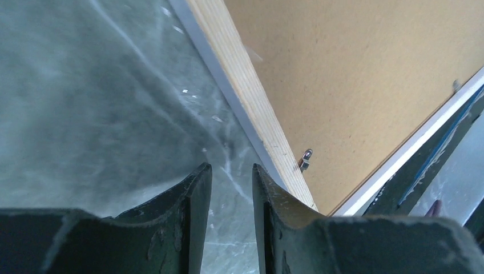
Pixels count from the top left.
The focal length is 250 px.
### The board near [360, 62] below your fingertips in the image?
No.

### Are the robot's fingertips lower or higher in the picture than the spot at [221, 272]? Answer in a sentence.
In the picture, the robot's fingertips appear higher than the spot at [221, 272].

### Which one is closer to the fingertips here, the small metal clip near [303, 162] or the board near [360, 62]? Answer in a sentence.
I'd say the small metal clip.

